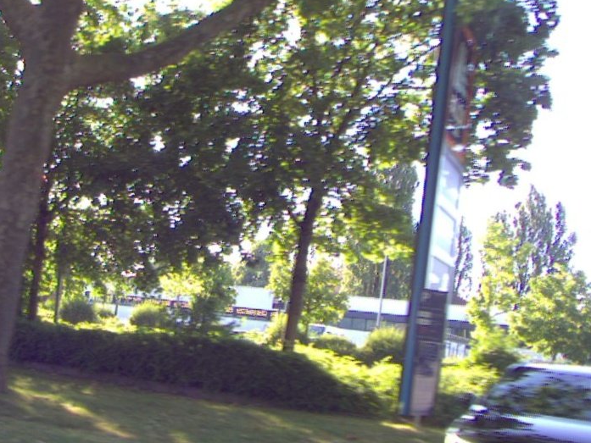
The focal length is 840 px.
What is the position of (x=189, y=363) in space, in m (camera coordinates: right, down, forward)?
(-2.16, 2.80, 17.12)

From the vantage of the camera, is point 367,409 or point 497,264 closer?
point 367,409

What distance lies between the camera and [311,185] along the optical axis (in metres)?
16.8

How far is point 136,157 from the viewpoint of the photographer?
18456 mm

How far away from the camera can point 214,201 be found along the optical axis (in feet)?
57.5

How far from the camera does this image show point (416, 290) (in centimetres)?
1625

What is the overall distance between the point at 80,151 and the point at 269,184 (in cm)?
429

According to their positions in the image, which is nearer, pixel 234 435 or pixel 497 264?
pixel 234 435

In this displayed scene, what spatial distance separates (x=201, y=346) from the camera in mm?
17423

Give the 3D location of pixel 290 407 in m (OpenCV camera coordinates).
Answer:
(-0.09, 3.40, 16.11)

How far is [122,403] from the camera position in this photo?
12.6m

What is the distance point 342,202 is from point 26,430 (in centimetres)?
1157

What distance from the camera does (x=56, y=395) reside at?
12.4 metres

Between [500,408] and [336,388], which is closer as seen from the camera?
[500,408]

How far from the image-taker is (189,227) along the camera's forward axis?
55.2ft

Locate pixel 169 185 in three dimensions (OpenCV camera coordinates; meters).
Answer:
(-2.68, -0.77, 17.93)

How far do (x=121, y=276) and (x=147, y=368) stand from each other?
16.3 ft

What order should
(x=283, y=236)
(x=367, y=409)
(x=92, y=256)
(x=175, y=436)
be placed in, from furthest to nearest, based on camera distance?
(x=283, y=236), (x=92, y=256), (x=367, y=409), (x=175, y=436)

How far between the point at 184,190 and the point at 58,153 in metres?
2.83

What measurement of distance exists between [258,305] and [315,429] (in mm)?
67066

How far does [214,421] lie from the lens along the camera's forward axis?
12142 millimetres

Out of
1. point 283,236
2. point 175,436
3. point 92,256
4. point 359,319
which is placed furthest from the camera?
point 359,319

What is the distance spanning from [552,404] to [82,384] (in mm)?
9466
